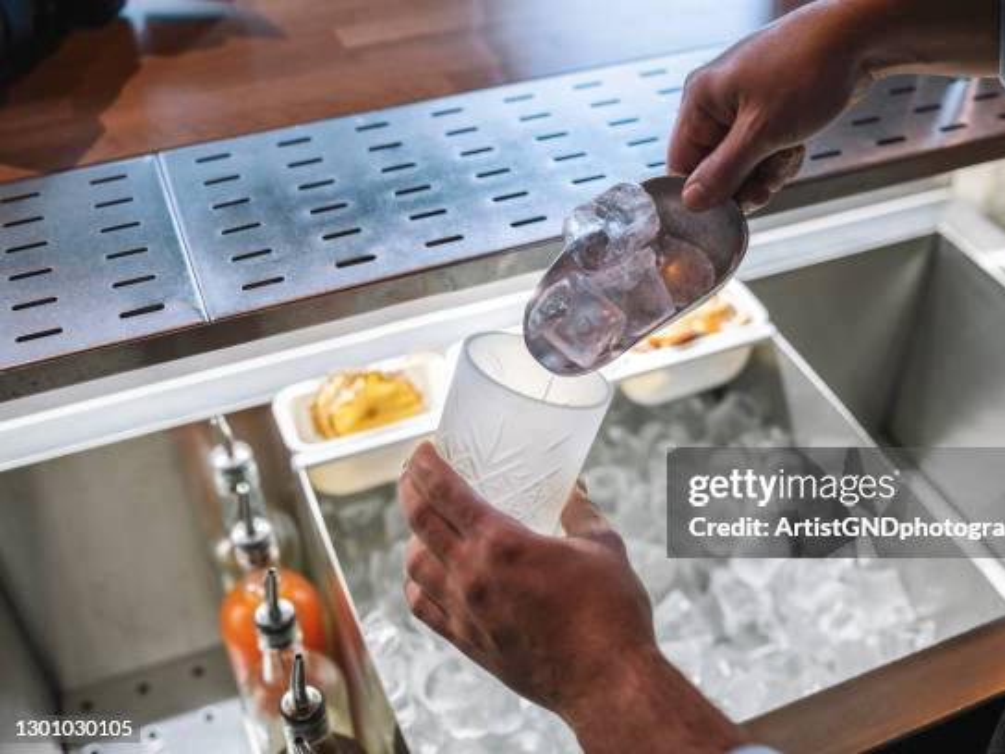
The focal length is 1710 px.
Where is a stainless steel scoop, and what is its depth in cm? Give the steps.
Location: (675, 224)
Edges: (534, 357), (738, 206)
Apparent size = √((738 - 534)² + (357 - 206)²) = 254 px
True size ≈ 13.8 cm
Depth = focal length × true size / apparent size = 1710 × 13.8 / 254 = 92.9 cm
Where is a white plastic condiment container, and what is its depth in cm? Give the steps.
Location: (364, 446)
Edges: (294, 461), (446, 390)
Apparent size = √((446 - 294)² + (461 - 390)²) = 168 px
True size ≈ 11.5 cm
Depth = focal length × true size / apparent size = 1710 × 11.5 / 168 = 117.1 cm
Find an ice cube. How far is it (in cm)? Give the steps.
Location: (577, 320)
Edges: (542, 294), (612, 346)
Apparent size = √((612 - 542)² + (346 - 294)²) = 87 px
True size ≈ 4.4 cm
Depth = focal length × true size / apparent size = 1710 × 4.4 / 87 = 86.5 cm
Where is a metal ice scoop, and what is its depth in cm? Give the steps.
Location: (630, 279)
Edges: (529, 348), (736, 206)
Apparent size = √((736 - 529)² + (348 - 206)²) = 251 px
True size ≈ 13.0 cm
Depth = focal length × true size / apparent size = 1710 × 13.0 / 251 = 88.6 cm
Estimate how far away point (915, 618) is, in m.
1.20
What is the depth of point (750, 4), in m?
1.24
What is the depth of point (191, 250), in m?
0.98
